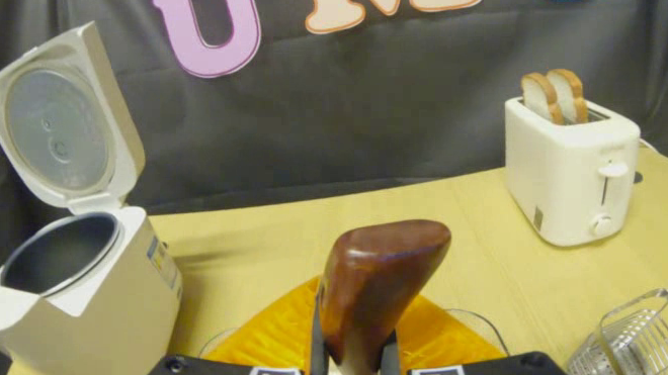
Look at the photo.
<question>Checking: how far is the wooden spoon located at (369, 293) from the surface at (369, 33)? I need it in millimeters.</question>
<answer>615 mm</answer>
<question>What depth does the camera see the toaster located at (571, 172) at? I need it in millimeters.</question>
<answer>289 mm</answer>
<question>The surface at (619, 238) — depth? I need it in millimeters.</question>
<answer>315 mm</answer>
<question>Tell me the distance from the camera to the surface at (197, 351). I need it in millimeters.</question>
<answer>329 mm</answer>
